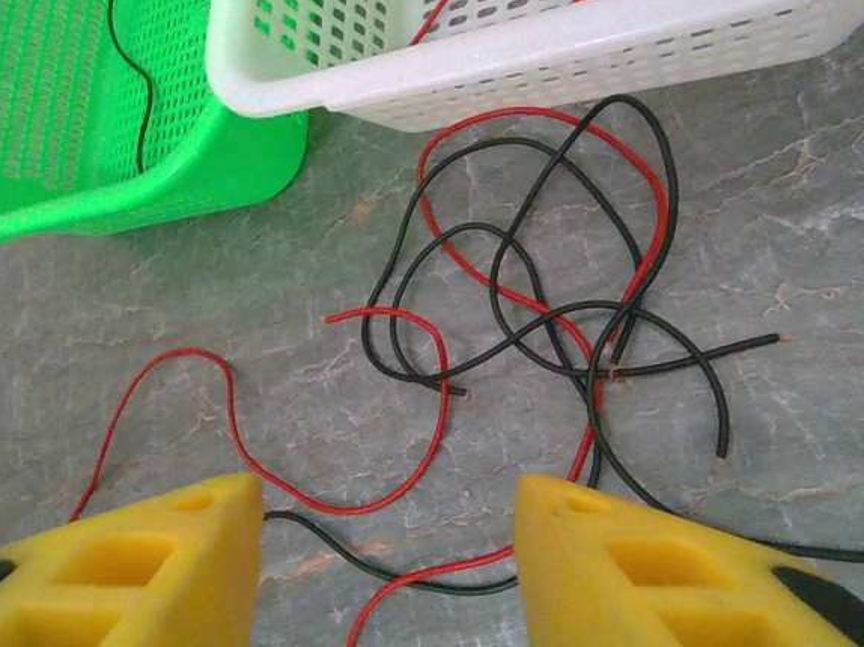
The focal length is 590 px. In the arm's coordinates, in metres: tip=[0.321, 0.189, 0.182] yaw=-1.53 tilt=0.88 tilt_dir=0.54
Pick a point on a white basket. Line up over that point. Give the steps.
White basket: at (319, 6)
Spot straight below the gripper: (599, 475)
Error right in the image ≈ -0.093 m
Error up in the image ≈ 0.212 m
Image right, in the arm's axes = (cos(yaw), sin(yaw)) = (cos(-1.53), sin(-1.53)) = (0.041, -0.999)
Image up, in the arm's axes = (-sin(yaw), cos(yaw)) = (0.999, 0.041)
Move = error right × image right + error up × image up = -0.093 × (0.041, -0.999) + 0.212 × (0.999, 0.041) = (0.208, 0.102) m
Goal = tip + move = (0.321, 0.189) + (0.208, 0.102) = (0.529, 0.291) m
Distance to move = √(0.208² + 0.102²) = 0.232 m
Lined up before moving (within 0.02 m)? 0.232 ≥ 0.02, so no
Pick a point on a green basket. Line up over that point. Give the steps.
Green basket: at (39, 106)
Spot straight below the gripper: (599, 475)
Error right in the image ≈ -0.345 m
Error up in the image ≈ 0.246 m
Image right, in the arm's axes = (cos(yaw), sin(yaw)) = (cos(-1.53), sin(-1.53)) = (0.041, -0.999)
Image up, in the arm's axes = (-sin(yaw), cos(yaw)) = (0.999, 0.041)
Move = error right × image right + error up × image up = -0.345 × (0.041, -0.999) + 0.246 × (0.999, 0.041) = (0.232, 0.355) m
Goal = tip + move = (0.321, 0.189) + (0.232, 0.355) = (0.553, 0.544) m
Distance to move = √(0.232² + 0.355²) = 0.424 m
Lined up before moving (within 0.02 m)? 0.424 ≥ 0.02, so no
